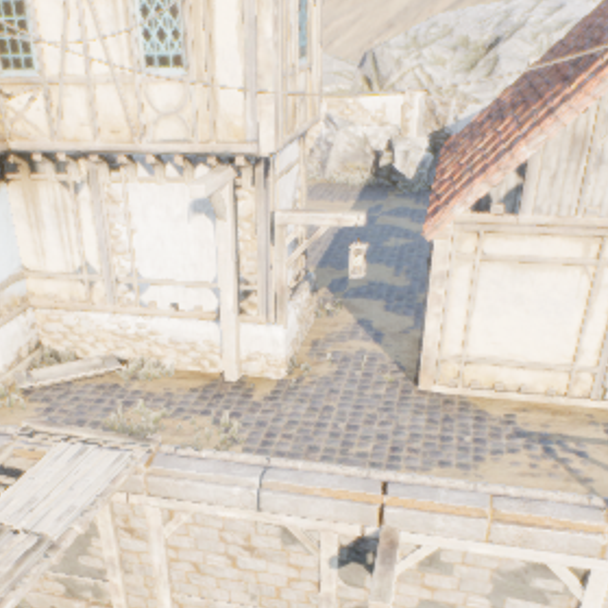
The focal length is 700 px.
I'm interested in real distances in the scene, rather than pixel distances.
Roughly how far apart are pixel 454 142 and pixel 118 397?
943 cm

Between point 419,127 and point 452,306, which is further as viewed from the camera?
point 419,127

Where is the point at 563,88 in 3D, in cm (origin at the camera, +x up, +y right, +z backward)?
(304, 381, -1167)

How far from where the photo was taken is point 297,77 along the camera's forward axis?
1255 cm

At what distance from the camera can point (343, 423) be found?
1148 centimetres

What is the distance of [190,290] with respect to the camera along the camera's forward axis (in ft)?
42.8

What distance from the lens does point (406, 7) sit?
7832 cm

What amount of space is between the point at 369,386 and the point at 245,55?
5.72 metres

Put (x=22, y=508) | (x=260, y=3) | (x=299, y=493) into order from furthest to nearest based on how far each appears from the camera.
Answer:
(x=260, y=3)
(x=299, y=493)
(x=22, y=508)

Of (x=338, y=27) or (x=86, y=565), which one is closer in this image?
(x=86, y=565)

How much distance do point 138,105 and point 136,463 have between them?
18.1ft

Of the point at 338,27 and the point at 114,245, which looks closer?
the point at 114,245

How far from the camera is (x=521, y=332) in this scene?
11966mm

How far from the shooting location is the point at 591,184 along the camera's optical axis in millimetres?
10983

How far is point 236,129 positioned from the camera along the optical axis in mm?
11334

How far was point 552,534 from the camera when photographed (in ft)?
29.3

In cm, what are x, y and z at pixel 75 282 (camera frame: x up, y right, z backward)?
(33, -444, -1344)

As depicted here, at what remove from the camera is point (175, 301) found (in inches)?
518

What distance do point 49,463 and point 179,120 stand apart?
18.4ft

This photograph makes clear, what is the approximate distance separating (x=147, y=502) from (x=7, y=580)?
9.48 feet

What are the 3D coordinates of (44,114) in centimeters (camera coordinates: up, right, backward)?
(293, -425, -1183)

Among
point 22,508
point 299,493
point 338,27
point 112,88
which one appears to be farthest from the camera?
point 338,27

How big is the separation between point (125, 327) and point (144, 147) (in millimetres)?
3467
